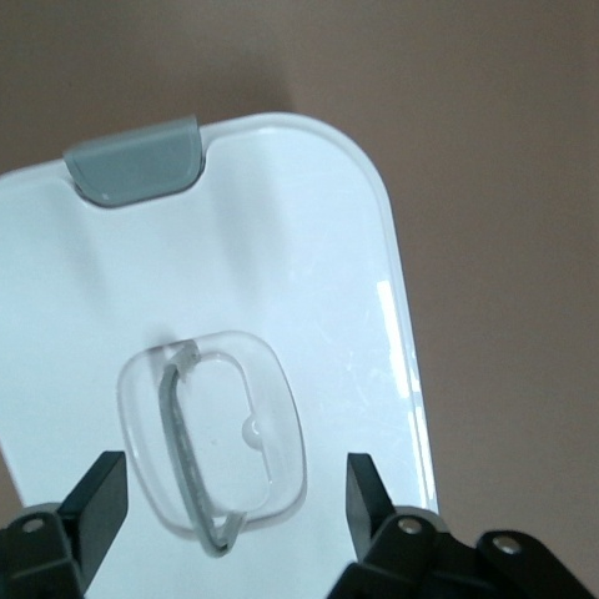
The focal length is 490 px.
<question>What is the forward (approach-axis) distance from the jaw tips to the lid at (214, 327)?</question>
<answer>Roughly 0.097 m.</answer>
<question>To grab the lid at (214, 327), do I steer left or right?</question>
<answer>Left.</answer>
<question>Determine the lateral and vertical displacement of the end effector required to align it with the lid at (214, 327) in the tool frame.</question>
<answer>0.017 m left, then 0.042 m up.</answer>
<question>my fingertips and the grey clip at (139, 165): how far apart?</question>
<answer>Roughly 0.151 m.</answer>
